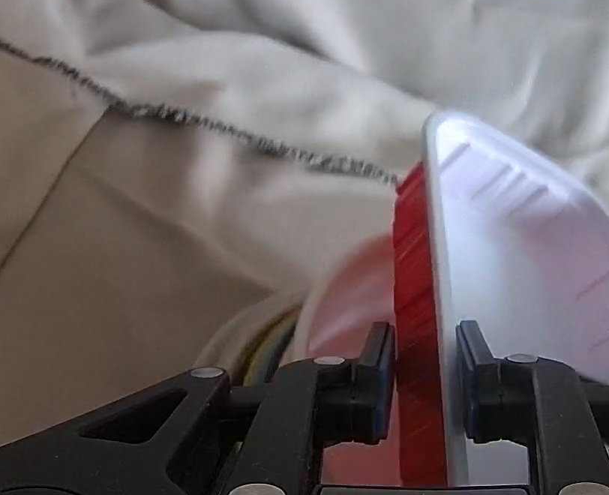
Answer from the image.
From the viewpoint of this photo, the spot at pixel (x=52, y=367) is 10.7 in away.
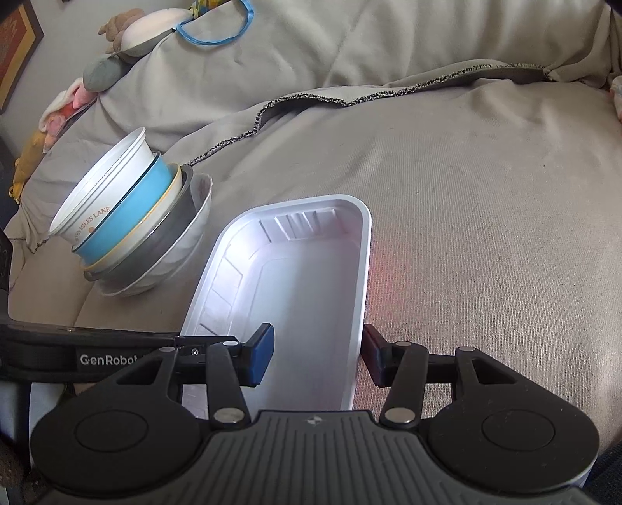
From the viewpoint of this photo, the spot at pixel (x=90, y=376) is 3.7 in away.
